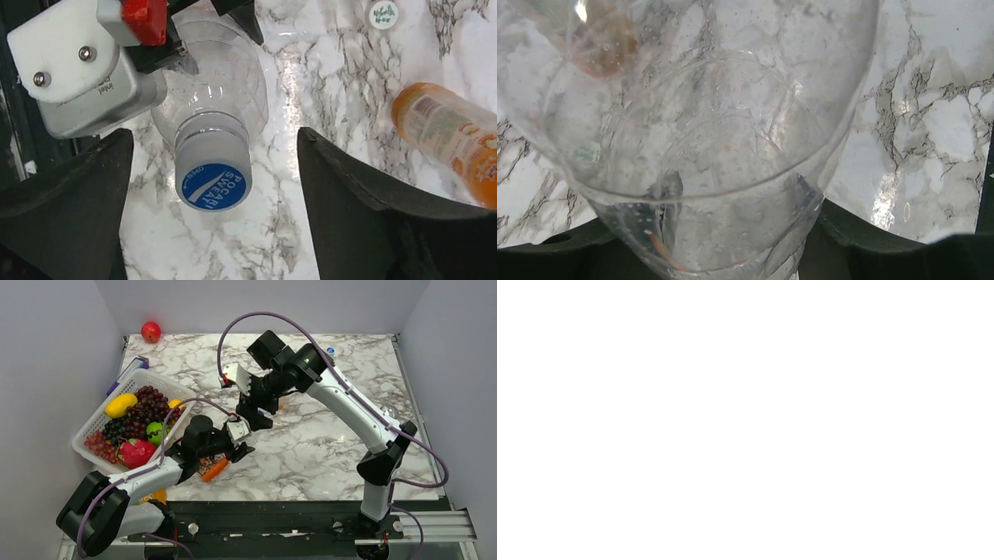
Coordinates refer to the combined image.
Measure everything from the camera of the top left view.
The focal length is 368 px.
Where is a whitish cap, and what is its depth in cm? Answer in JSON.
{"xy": [382, 13], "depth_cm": 36.1}
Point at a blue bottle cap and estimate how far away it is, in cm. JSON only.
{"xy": [212, 183], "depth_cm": 13.8}
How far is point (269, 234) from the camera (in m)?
0.442
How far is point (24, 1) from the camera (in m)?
0.382
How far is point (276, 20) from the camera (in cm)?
37.8
